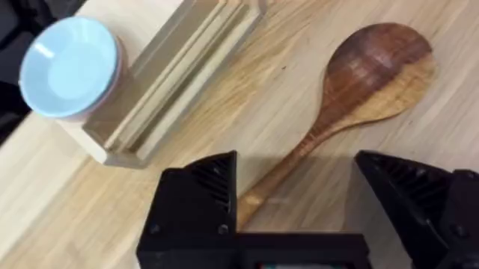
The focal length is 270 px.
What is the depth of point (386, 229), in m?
0.193
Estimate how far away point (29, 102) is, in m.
0.193
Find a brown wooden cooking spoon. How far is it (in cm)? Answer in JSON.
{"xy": [382, 66], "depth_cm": 20.4}
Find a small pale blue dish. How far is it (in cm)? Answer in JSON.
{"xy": [69, 70], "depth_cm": 20.1}
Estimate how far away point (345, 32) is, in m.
0.229
